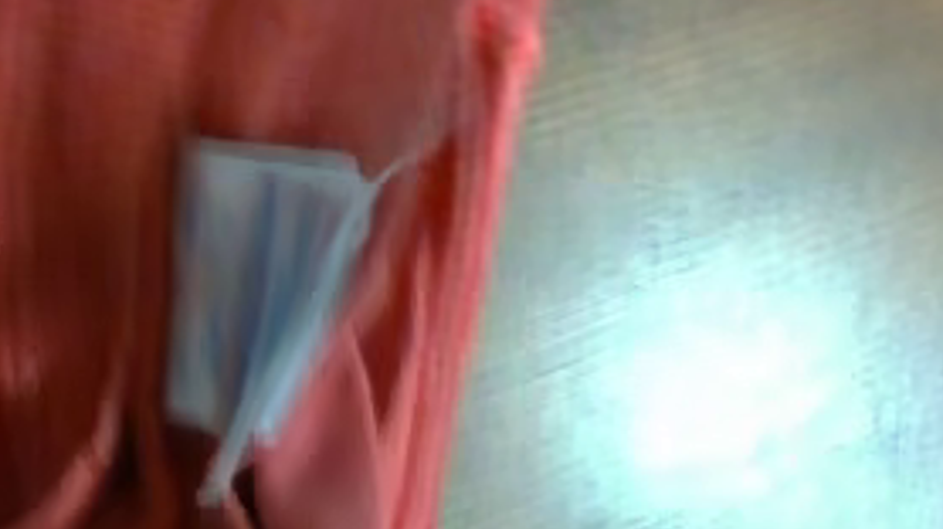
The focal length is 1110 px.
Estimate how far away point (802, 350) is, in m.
0.251
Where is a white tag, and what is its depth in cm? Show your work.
Pixel: (269, 201)
Endpoints: (239, 467), (285, 151)
Size in pixels = sqrt((285 - 239)^2 + (467 - 151)^2) = 319 px
Physical size: about 4.6 cm
Depth = focal length * physical size / size in pixels = 1110 * 4.6 / 319 = 16.0 cm
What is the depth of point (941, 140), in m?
0.253
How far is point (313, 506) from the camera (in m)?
0.165
